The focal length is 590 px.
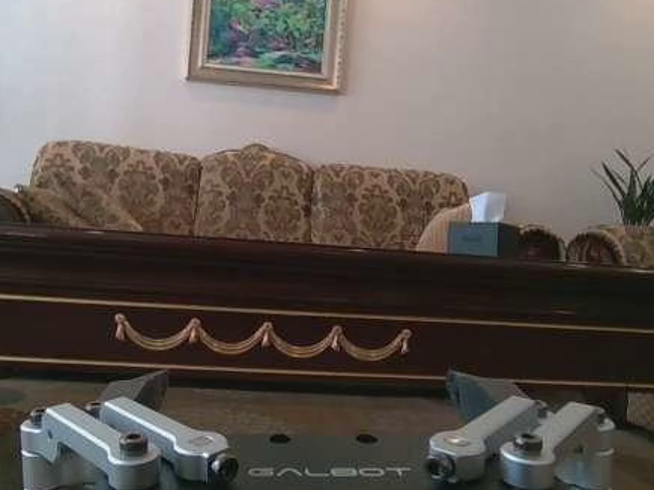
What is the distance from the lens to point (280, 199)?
271.2cm

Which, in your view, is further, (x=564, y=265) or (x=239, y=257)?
(x=564, y=265)

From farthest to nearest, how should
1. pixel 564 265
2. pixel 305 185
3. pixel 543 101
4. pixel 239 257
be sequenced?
1. pixel 543 101
2. pixel 305 185
3. pixel 564 265
4. pixel 239 257

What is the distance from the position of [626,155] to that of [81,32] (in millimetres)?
2936

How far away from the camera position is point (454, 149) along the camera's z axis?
315.8 centimetres

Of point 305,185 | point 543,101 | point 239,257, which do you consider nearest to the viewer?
point 239,257

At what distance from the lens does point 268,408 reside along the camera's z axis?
72.72 inches

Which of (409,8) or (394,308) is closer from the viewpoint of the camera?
(394,308)

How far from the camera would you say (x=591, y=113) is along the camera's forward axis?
3293mm

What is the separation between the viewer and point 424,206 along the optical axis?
279.5 centimetres

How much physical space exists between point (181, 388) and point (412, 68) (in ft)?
6.749

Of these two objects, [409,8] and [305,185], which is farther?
[409,8]

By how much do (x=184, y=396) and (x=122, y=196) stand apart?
3.480 feet

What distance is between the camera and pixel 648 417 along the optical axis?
182.1 cm

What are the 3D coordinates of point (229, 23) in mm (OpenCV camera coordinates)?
(-500, -1133, 2977)

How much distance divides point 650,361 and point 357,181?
1883mm

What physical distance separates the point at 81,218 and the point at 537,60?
2.499 meters

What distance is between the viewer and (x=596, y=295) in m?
0.980

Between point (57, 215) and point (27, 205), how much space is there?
0.390 feet

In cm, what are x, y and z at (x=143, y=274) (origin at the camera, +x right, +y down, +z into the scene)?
(-27.0, 4.3, 84.9)

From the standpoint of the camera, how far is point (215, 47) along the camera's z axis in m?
2.965

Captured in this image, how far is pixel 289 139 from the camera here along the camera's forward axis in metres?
3.026

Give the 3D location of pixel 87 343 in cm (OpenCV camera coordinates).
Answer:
(-35.3, 14.6, 84.3)
